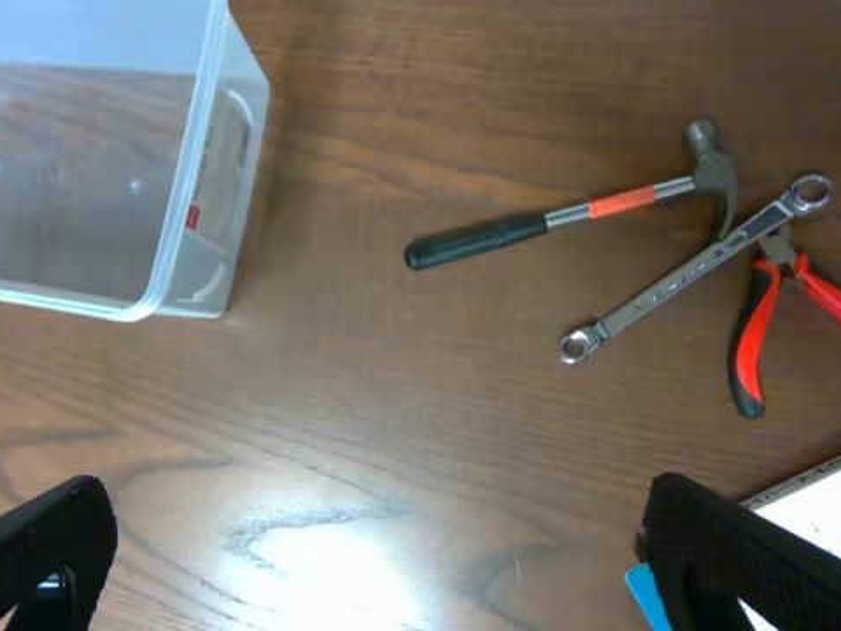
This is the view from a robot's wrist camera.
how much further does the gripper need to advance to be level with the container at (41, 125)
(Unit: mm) 355 millimeters more.
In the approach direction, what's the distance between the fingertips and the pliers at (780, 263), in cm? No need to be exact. About 21 centimeters.
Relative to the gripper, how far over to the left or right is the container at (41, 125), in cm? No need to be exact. Close to 24 centimeters to the left.
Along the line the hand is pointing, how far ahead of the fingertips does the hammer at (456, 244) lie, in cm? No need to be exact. The hammer at (456, 244): 25 centimeters.
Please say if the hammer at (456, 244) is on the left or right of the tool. Going by the photo, right.
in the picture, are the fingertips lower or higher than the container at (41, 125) In the picture, the fingertips appear lower than the container at (41, 125).
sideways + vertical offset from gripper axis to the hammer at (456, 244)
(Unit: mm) Shift 50 millimeters to the right and 31 millimeters down.
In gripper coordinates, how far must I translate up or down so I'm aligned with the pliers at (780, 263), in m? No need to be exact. The up/down offset of the pliers at (780, 263) from the tool axis, in the tool frame, is 0.03 meters down.
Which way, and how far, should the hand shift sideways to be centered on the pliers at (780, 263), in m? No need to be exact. From here, 0.21 meters to the right.
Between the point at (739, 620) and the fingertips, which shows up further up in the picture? In the picture, the fingertips appear further up.
